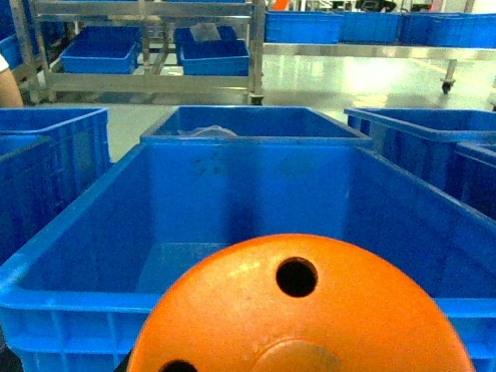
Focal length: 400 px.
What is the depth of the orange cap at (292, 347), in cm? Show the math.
Actual span ≈ 5.6 cm
Endpoints: (134, 347), (463, 347)
Span in the image = 463 − 134 = 329 px
Distance = focal length × actual span ÷ span in the image = 400 × 5.6 ÷ 329 = 6.8 cm
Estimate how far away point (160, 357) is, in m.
0.067
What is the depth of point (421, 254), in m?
0.390
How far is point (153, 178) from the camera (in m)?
0.589
